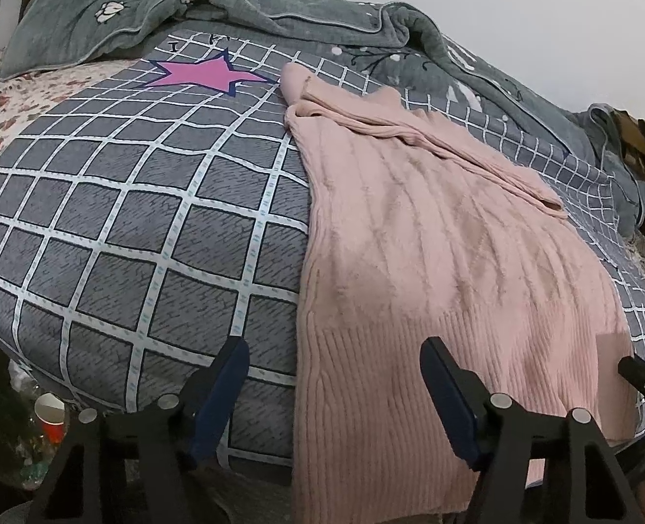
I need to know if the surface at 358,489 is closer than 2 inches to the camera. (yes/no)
no
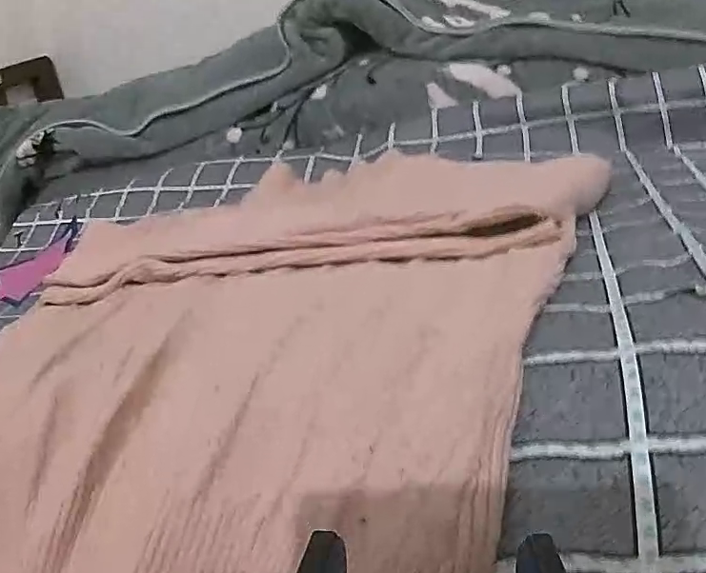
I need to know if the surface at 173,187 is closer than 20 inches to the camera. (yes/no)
no
